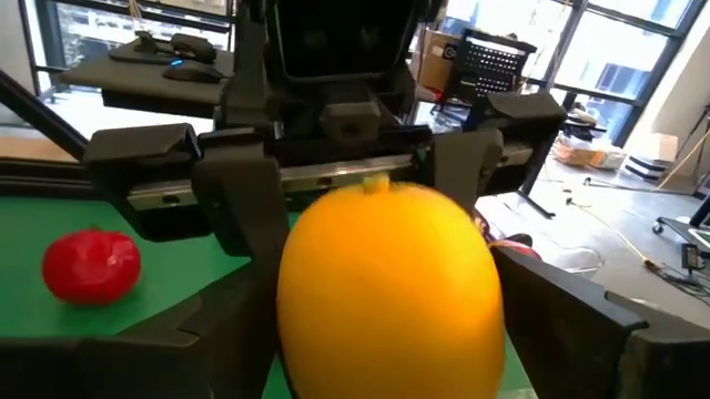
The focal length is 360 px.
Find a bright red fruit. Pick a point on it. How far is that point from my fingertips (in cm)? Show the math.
Where the fingertips would meet: pixel (396, 263), depth ≈ 10.9 cm
Bright red fruit: pixel (92, 258), depth ≈ 29.0 cm
Ahead = object depth − fingertip depth = 29.0 − 10.9 = 18.1 cm
Right of the fingertips ≈ -22.9 cm
Down from the fingertips ≈ 2.8 cm
Distance = √(ahead² + right² + down²) = √(18.1² + (-22.9)² + 2.8²) = 29.3 cm
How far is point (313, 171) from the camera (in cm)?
14.7
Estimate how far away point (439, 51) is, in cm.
225.6
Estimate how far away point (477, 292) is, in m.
0.071
